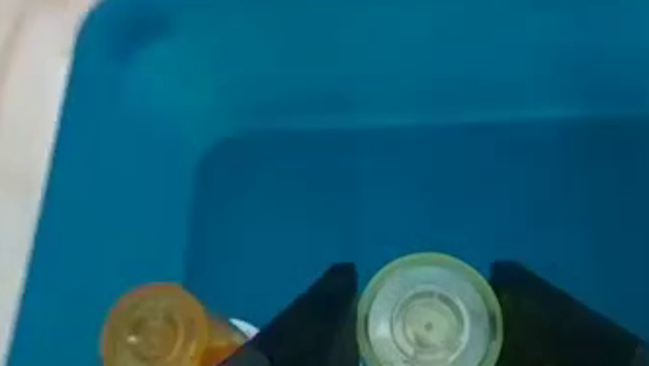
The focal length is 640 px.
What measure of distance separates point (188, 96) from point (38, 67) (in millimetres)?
77

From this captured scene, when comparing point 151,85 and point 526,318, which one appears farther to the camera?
point 151,85

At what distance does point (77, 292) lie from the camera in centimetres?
14.6

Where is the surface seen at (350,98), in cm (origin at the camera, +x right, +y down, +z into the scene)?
(0.9, -2.7, 20.4)

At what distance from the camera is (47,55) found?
0.241m

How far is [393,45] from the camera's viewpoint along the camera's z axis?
18.3 centimetres

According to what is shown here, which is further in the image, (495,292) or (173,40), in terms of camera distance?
(173,40)

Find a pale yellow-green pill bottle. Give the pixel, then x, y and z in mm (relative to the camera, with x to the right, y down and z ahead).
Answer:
[427,325], at (15, 21, 91)

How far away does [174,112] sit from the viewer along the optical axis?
0.198 metres

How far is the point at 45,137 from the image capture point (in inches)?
8.97

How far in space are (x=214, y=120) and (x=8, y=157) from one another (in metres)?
0.075

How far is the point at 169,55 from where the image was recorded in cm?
18.2

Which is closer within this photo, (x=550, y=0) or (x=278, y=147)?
(x=550, y=0)

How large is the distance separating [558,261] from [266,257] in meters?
0.089

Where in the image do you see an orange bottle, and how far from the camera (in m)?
[159,337], 0.131 m

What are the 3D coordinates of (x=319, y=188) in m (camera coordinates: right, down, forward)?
(-0.001, 0.002, 0.205)

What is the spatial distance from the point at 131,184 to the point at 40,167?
0.210 ft

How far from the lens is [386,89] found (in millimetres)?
200

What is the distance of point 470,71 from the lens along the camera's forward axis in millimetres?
191
